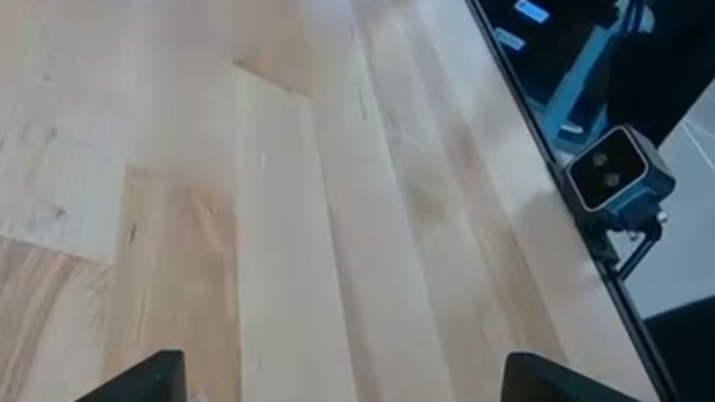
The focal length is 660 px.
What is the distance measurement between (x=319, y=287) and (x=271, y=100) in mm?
107

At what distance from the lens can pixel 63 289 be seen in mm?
184

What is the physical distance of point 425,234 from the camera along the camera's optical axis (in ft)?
1.029

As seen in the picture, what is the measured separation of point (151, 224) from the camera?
221 millimetres

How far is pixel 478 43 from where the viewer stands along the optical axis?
0.537m

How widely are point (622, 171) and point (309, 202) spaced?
21.5 centimetres

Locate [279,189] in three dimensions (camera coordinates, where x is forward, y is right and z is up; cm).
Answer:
(27.3, -3.3, 0.4)

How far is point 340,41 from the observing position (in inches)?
15.73

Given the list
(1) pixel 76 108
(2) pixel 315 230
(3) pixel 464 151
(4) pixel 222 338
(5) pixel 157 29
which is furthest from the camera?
(3) pixel 464 151

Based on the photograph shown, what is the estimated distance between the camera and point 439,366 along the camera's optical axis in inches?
10.13

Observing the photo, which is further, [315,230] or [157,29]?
[157,29]

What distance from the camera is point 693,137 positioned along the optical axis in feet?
12.177

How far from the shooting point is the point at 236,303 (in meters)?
0.219

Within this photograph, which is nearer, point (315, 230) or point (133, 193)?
point (133, 193)

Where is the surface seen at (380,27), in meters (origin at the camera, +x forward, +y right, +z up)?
(0.448, 0.014, 0.113)

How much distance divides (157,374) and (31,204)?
0.435ft

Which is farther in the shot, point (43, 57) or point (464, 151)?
point (464, 151)

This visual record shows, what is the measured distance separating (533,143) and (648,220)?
3.73 inches

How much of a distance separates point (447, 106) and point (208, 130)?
0.636ft

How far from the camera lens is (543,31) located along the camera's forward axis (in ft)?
2.874

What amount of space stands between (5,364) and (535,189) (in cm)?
32.5

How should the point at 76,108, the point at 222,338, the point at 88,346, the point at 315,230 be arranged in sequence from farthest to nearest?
the point at 315,230, the point at 76,108, the point at 222,338, the point at 88,346

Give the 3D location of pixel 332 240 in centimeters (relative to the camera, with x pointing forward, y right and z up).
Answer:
(27.1, -1.1, -1.7)
